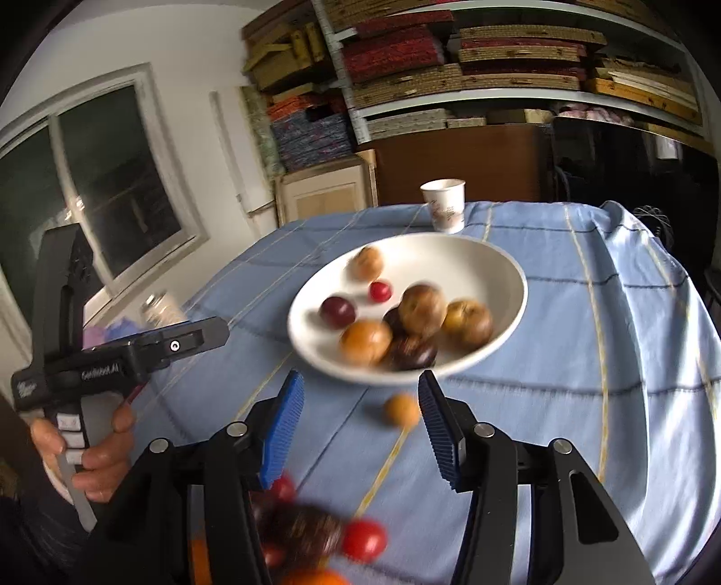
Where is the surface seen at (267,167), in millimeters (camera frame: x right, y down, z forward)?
(-593, -876, 1511)

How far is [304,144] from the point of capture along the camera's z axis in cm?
144.5

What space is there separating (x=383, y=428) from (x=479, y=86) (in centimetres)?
130.0

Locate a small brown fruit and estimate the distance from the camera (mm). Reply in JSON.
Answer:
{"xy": [401, 410], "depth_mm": 188}

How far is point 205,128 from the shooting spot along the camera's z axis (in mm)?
1103

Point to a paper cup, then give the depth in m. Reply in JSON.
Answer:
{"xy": [444, 205], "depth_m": 0.422}

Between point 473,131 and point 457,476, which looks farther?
point 473,131

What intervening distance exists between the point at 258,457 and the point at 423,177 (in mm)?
1336

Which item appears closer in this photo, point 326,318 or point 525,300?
point 525,300

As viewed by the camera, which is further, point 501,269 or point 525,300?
point 501,269

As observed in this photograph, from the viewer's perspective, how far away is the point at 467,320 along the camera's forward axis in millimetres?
214

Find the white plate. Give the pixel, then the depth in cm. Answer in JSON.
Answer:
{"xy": [496, 266], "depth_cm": 29.5}

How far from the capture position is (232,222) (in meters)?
1.409

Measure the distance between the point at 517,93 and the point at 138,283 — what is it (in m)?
1.909

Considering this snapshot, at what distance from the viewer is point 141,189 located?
989 mm

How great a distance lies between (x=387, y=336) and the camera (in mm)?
232

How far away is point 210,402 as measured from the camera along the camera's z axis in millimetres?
268

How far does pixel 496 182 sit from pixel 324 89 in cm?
127.0

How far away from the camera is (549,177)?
2.923ft

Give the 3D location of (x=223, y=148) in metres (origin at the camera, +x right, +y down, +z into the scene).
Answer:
(-0.788, -0.900, 1.237)
